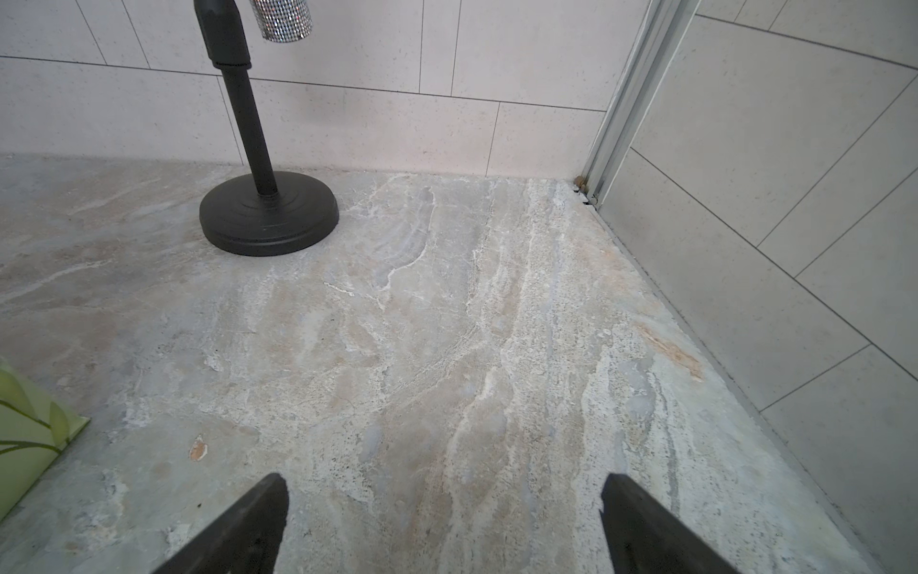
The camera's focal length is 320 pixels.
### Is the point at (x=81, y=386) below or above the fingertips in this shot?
Above.

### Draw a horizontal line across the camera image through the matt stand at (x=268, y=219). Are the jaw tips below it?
Yes.

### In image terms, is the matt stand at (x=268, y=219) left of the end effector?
yes

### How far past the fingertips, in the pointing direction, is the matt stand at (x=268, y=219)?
Approximately 21.5 centimeters.

